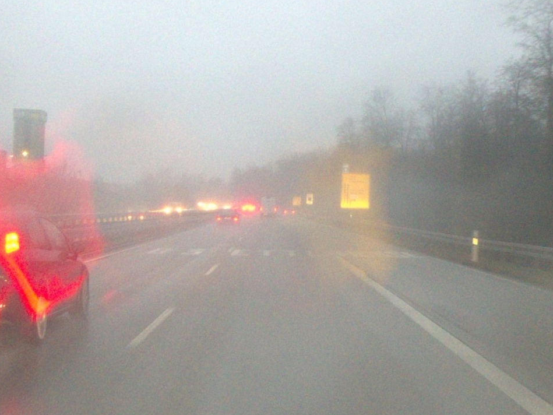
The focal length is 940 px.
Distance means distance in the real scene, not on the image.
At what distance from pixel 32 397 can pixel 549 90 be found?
5847cm

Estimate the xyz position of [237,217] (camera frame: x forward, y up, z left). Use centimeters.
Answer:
(6895, -71, 287)

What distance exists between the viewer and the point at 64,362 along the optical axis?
30.9 feet

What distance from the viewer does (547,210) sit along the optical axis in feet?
131

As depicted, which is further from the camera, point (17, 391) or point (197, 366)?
point (197, 366)

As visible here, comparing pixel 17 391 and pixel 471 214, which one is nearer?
pixel 17 391

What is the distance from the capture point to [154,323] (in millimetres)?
12021

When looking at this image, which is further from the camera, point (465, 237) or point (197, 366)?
point (465, 237)

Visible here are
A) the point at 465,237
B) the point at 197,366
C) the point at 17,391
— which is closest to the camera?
the point at 17,391

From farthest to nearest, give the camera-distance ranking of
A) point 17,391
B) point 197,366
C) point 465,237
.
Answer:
point 465,237, point 197,366, point 17,391

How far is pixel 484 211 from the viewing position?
2977 centimetres

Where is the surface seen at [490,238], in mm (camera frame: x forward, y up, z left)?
(29720, -921, -6813)

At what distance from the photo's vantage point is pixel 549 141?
61.9 meters

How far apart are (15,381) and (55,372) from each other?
0.39 meters

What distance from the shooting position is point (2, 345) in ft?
28.5

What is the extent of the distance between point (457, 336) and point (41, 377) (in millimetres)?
5208

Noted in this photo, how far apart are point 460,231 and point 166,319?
18.4 m

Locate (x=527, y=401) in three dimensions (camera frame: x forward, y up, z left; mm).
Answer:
(7677, -1519, -2066)

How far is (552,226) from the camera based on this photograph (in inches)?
1549

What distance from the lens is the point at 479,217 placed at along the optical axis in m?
29.7

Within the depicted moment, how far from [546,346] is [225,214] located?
192 feet

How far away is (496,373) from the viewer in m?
8.67

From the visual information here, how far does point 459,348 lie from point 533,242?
29980 mm
